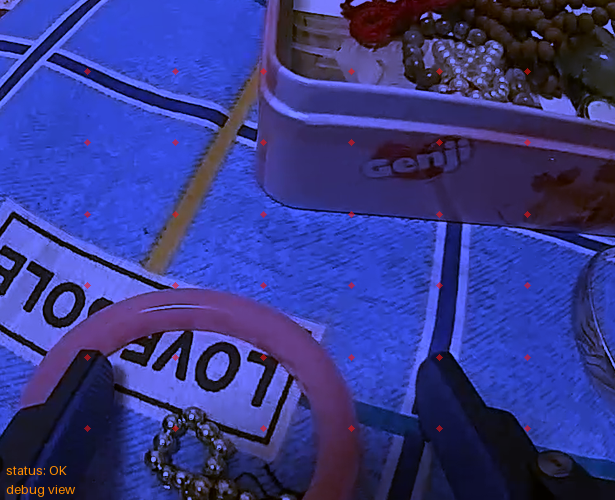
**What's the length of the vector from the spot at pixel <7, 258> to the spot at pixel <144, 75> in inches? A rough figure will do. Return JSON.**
{"estimate_in": 3}

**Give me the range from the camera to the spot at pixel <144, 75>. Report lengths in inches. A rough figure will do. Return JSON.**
{"estimate_in": 7}

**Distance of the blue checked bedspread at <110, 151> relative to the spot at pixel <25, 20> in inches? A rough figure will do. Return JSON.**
{"estimate_in": 3}

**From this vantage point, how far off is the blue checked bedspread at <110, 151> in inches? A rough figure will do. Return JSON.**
{"estimate_in": 6}

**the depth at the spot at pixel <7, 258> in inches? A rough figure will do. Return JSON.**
{"estimate_in": 5}

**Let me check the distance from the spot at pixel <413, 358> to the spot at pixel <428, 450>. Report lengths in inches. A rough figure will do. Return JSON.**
{"estimate_in": 1}

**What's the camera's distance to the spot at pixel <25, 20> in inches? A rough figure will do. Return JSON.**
{"estimate_in": 7}

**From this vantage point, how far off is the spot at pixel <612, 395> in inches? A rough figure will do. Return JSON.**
{"estimate_in": 5}

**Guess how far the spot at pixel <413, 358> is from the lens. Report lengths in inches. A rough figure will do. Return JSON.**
{"estimate_in": 5}

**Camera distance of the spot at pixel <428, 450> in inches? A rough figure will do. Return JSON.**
{"estimate_in": 5}

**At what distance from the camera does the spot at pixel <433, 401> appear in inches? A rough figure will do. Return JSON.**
{"estimate_in": 4}

